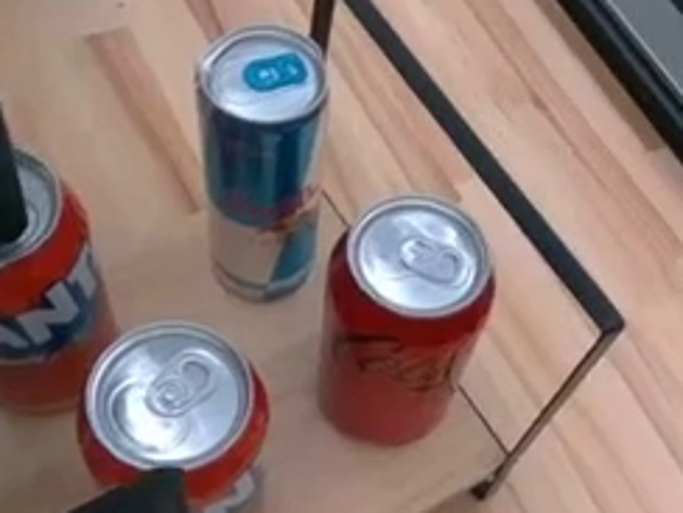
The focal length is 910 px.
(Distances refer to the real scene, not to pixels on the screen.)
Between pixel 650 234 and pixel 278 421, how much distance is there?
11.13 inches

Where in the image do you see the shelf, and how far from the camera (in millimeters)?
[356,463], 422 millimeters

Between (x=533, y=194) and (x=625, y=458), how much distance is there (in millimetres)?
180

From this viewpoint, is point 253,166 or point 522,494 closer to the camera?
point 253,166

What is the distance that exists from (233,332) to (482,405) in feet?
0.47

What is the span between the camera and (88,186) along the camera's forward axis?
54.9 cm

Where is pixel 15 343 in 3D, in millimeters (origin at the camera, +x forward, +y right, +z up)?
(359, -125, -34)

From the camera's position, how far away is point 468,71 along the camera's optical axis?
63.5 cm

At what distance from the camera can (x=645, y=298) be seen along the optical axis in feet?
1.78

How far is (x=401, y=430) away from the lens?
41.0 cm

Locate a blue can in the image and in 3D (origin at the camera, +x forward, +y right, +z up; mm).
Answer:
[261,155], at (374, -31, 40)

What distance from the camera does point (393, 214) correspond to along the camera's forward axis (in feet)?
1.16

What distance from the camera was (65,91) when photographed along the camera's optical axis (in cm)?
58.9

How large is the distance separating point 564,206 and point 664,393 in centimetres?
13.7

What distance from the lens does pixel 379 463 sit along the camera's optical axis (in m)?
0.42

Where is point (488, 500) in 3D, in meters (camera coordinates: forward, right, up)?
(0.464, 0.078, -0.128)

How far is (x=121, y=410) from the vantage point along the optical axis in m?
0.30

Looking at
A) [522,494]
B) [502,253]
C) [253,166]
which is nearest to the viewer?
[253,166]
